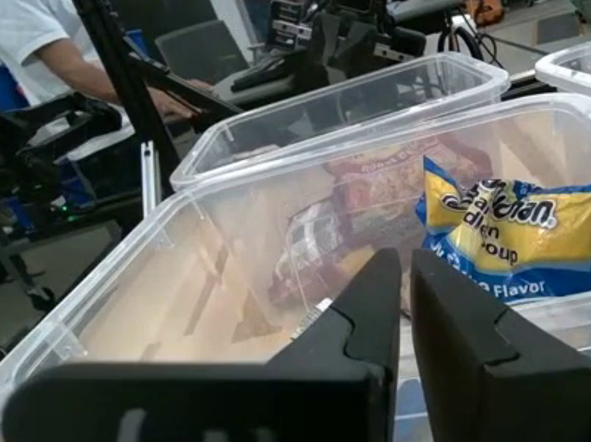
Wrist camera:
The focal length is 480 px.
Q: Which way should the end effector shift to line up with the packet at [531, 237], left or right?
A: Right
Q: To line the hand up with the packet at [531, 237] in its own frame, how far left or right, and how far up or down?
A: Right by 2.7 inches and down by 1.7 inches
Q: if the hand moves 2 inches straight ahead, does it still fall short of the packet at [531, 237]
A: Yes
